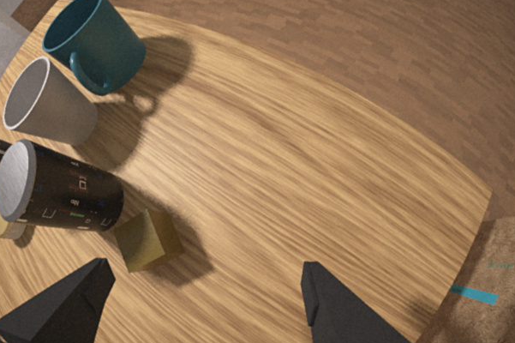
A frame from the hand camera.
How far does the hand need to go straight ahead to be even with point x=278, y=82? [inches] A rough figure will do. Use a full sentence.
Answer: Moving straight along its axis, the tool tip reaches the level of point x=278, y=82 after 8 inches.
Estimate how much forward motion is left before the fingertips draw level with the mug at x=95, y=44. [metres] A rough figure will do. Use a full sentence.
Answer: Projected onto the approach axis, the distance from the fingertips to the mug at x=95, y=44 comes to 0.18 metres.
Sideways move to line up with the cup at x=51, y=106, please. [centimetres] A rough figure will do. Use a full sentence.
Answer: The sideways correction needed to align the end effector with the cup at x=51, y=106 is 18 centimetres left.
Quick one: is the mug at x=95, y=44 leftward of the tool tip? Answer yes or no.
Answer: yes
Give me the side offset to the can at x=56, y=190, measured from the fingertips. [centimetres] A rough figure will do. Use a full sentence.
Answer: In the left-right direction, the can at x=56, y=190 is displaced from the claw by 13 centimetres left.
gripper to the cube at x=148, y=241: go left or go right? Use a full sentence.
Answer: Aligning the TCP with the cube at x=148, y=241 requires a shift to the left.
